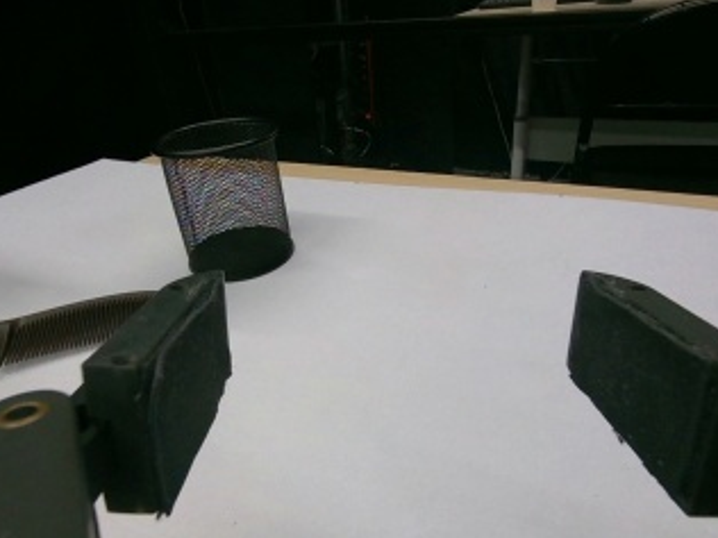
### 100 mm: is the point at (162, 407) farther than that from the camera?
no

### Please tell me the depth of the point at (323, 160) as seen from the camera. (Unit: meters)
1.807 m

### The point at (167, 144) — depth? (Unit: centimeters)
34.9 cm

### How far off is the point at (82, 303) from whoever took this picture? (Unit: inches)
13.3 in

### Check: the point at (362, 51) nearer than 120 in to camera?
yes

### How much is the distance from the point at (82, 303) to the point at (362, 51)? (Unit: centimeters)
188.8 cm

